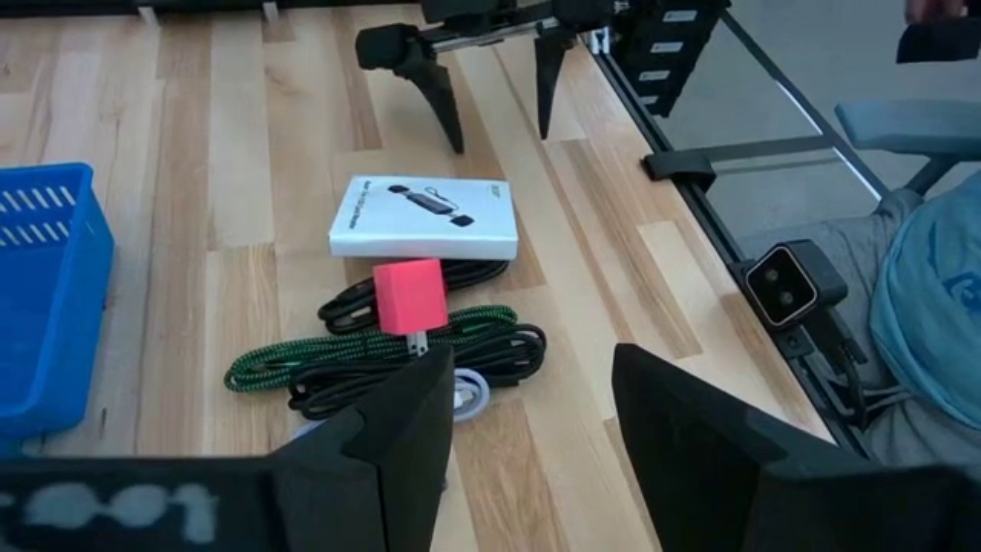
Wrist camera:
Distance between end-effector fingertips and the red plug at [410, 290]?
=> 173 millimeters
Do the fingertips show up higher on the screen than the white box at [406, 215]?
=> no
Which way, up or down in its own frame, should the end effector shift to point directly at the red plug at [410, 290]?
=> down
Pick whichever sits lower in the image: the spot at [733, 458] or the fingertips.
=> the spot at [733, 458]
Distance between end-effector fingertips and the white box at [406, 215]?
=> 233 millimeters
